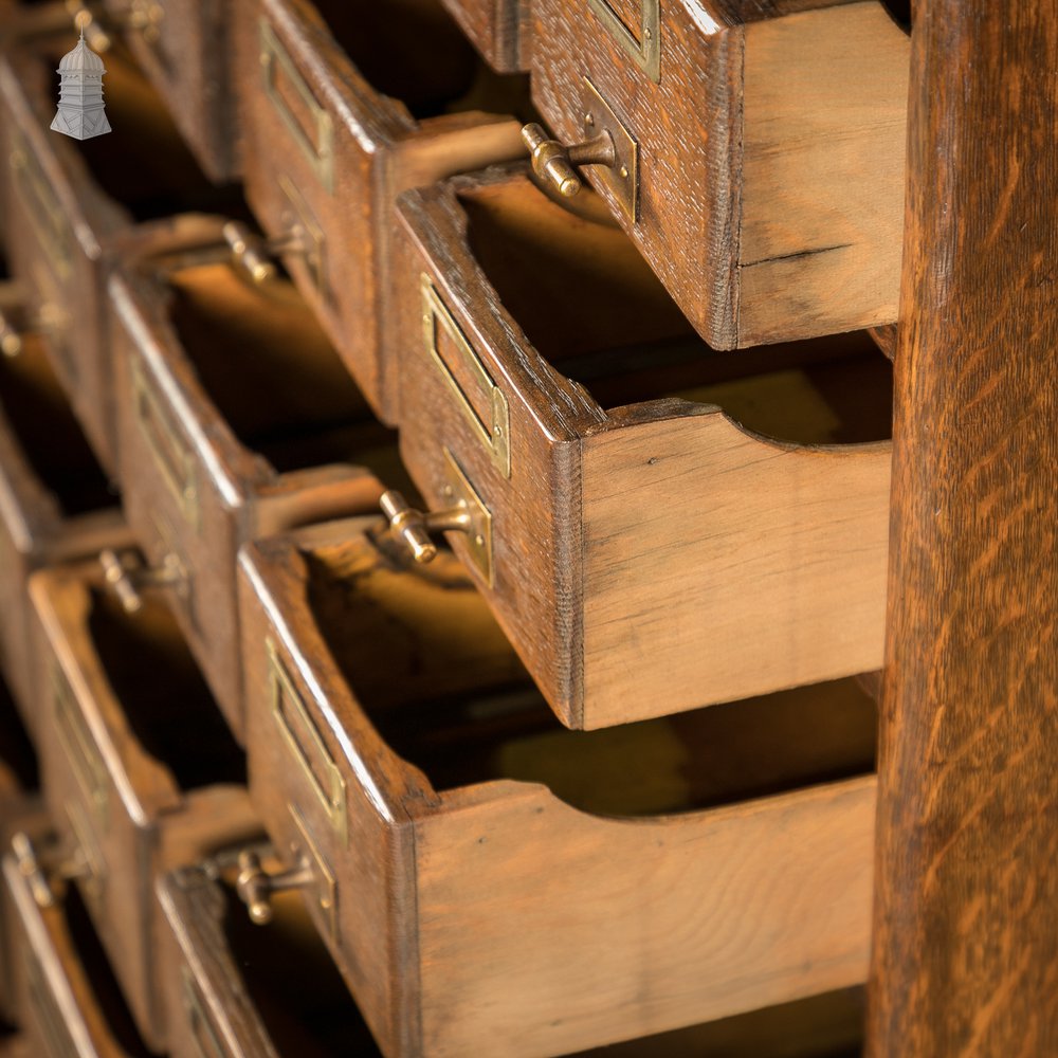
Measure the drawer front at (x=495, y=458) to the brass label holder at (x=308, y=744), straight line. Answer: 5.7 in
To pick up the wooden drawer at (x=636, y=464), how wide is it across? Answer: 5.3 in
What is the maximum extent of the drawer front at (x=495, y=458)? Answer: 5.5 in
